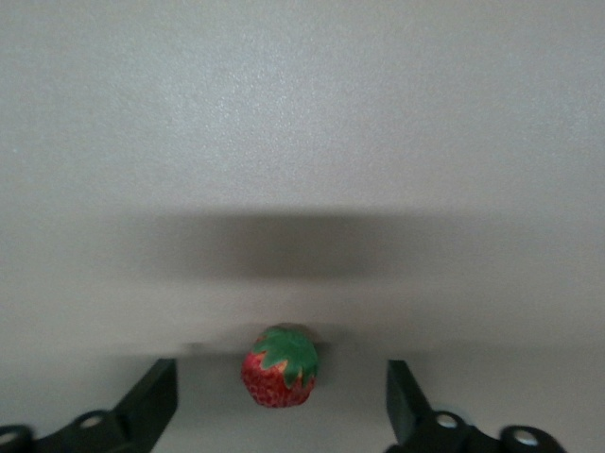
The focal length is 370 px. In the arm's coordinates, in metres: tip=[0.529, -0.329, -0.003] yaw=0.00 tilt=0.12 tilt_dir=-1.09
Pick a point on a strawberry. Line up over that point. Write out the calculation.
Strawberry: at (280, 365)
Spot straight below the gripper: (282, 368)
Error right in the image ~ 0.000 m
Error up in the image ~ 0.013 m
Image right, in the arm's axes = (cos(yaw), sin(yaw)) = (cos(0.00), sin(0.00)) = (1.000, 0.000)
Image up, in the arm's axes = (-sin(yaw), cos(yaw)) = (0.000, 1.000)
Move = error right * image right + error up * image up = 0.000 * (1.000, 0.000) + 0.013 * (0.000, 1.000) = (0.000, 0.013) m
Goal = tip + move = (0.529, -0.329) + (0.000, 0.013) = (0.529, -0.316) m
Distance to move = sqrt(0.000**2 + 0.013**2) = 0.013 m
Already lined up (within 0.02 m)? 0.013 < 0.02, so yes
